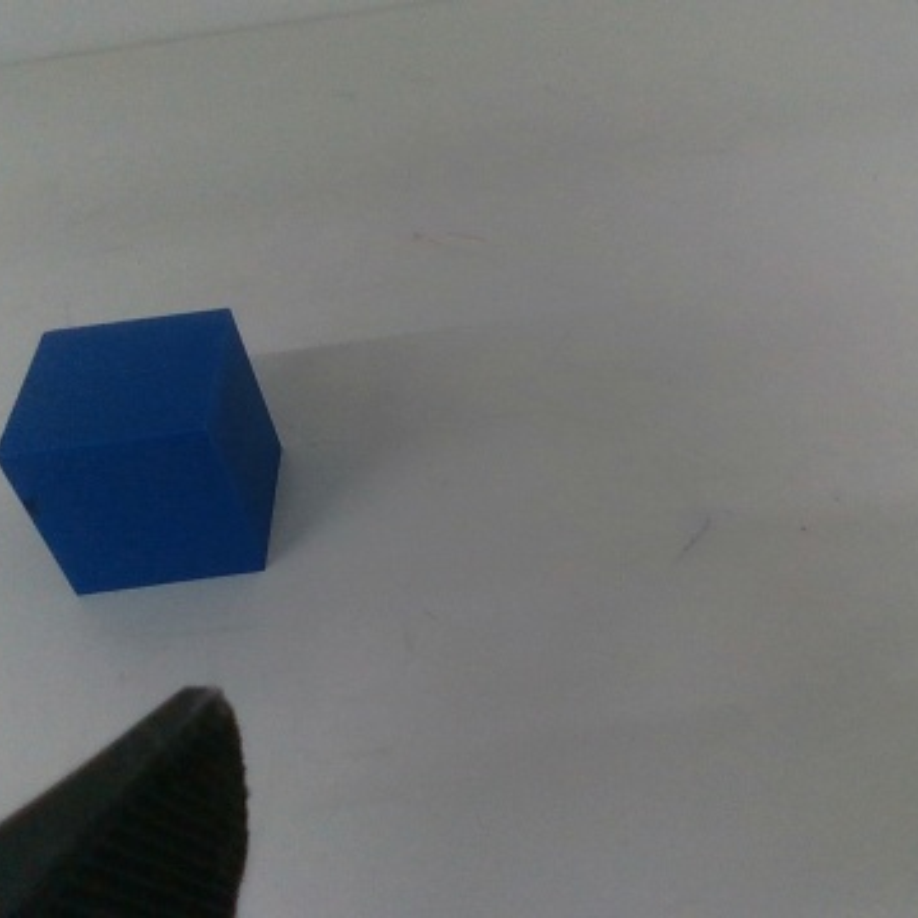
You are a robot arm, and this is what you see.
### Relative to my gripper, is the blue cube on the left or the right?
left

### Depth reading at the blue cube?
about 27.5 cm

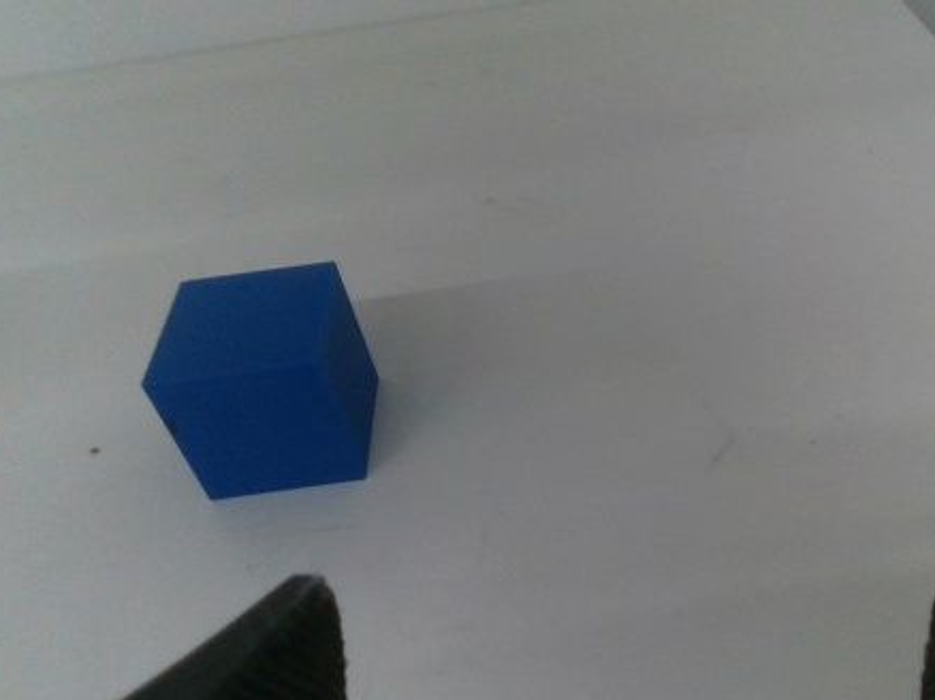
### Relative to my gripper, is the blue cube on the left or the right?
left

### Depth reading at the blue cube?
about 27.7 cm

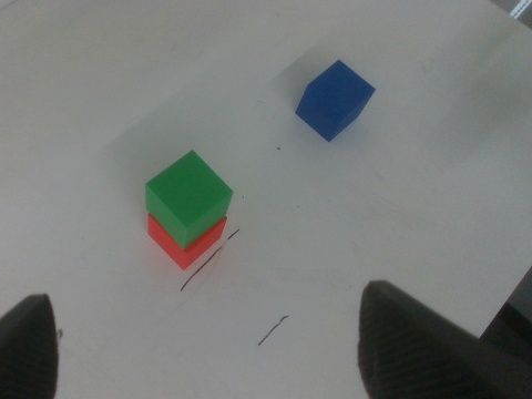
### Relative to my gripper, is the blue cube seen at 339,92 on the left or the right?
right

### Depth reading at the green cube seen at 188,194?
about 37.7 cm

